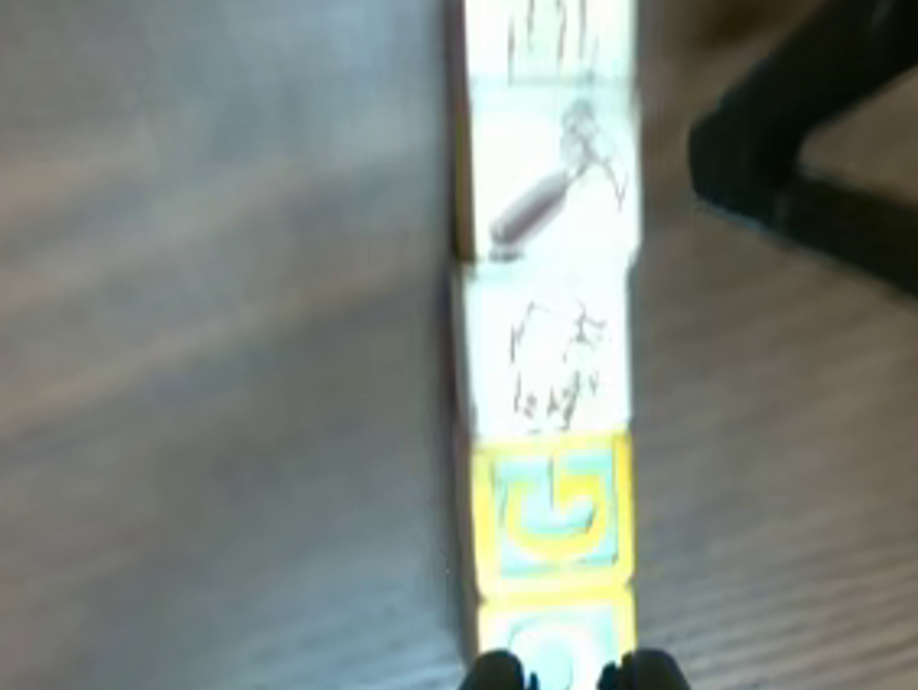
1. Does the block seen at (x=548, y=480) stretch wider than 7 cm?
no
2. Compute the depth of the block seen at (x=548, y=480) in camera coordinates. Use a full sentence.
The distance between the lens and the block seen at (x=548, y=480) is 19 cm.
